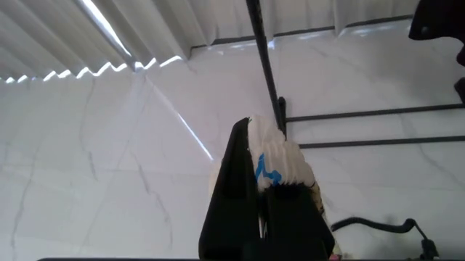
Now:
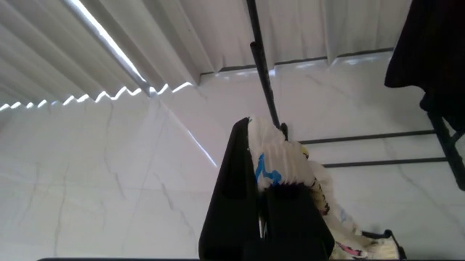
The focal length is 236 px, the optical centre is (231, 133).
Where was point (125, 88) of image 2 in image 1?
[109, 64]
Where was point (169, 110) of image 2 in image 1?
[155, 86]
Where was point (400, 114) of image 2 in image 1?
[420, 88]
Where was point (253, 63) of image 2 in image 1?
[250, 33]
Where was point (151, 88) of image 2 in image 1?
[137, 63]
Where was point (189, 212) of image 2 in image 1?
[167, 196]
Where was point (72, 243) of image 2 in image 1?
[32, 230]
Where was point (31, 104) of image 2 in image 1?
[11, 79]
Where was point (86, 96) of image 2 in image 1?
[68, 72]
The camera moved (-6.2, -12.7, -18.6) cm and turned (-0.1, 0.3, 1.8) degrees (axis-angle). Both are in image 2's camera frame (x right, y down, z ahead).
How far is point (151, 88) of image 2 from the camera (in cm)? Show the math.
Match in image 1: (137, 63)
Lens distortion: small
Corrected for the turn = (137, 63) rotated by (0.1, -0.3, -1.8) degrees = (133, 65)
Disparity in y = 65 − 88 = -23 px
Pixels from centre = 65 − 133 = -68 px
Depth = (focal length × move down − pixels from centre × move ahead) / disparity = (236 × (-12.7) − (-68) × (-18.6)) / (-23) = (-2997.2 − 1264.8) / (-23) = -4262 / (-23) = 185.3 cm
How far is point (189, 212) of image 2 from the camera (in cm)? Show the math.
Match in image 1: (167, 196)
Lens distortion: small
Corrected for the turn = (167, 196) rotated by (0.1, -0.3, -1.8) degrees = (168, 198)
Disparity in x = 168 − 189 = -21 px
Pixels from centre = 168 − 231 = -63 px
Depth = (focal length × move right − pixels from centre × move ahead) / disparity = (236 × (-6.2) − (-63) × (-18.6)) / (-21) = (-1463.2 − 1171.8) / (-21) = -2635 / (-21) = 125.5 cm
